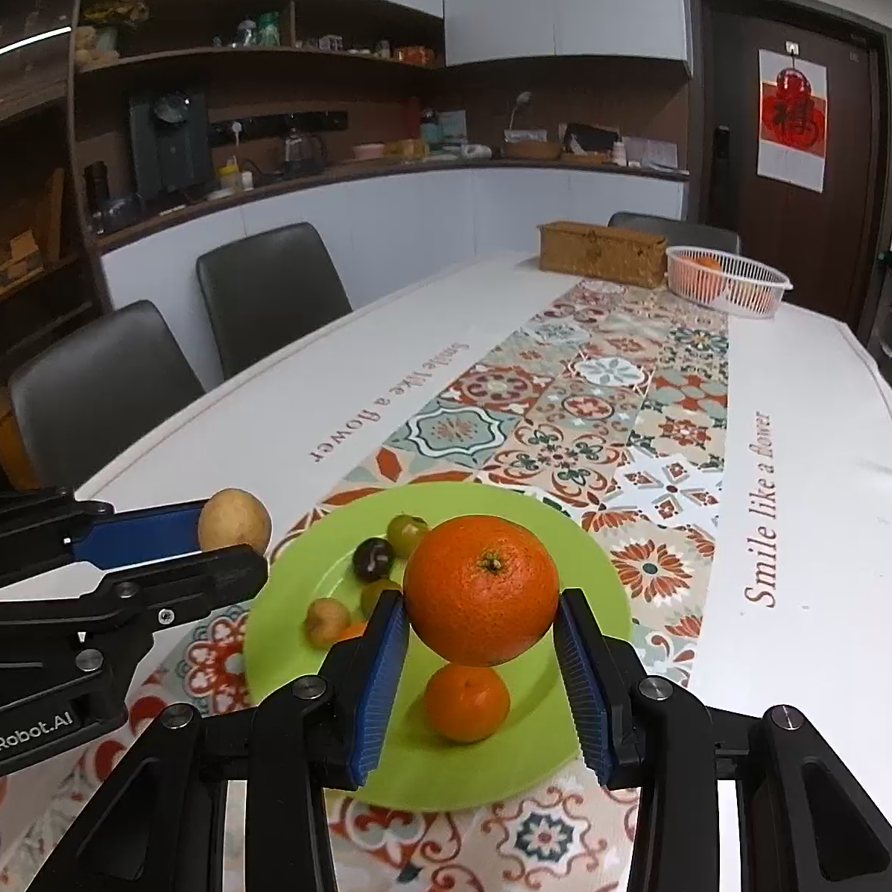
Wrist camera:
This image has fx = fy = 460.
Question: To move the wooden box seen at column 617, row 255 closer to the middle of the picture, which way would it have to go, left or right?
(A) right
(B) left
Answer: B

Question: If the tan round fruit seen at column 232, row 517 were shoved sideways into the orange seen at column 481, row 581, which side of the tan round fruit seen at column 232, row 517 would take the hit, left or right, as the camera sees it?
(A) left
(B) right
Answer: B

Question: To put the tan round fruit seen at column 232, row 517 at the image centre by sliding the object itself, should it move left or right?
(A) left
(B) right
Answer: B

